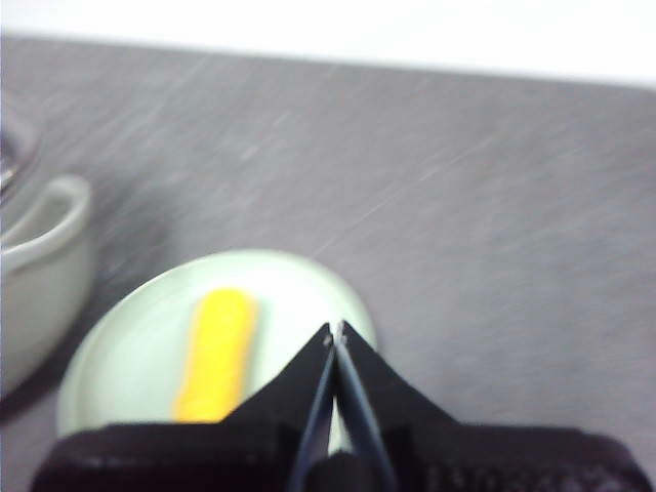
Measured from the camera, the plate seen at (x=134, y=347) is 34.4 cm away.
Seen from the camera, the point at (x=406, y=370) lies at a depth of 34.1 cm.
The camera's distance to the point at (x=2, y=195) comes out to 26.6 cm.
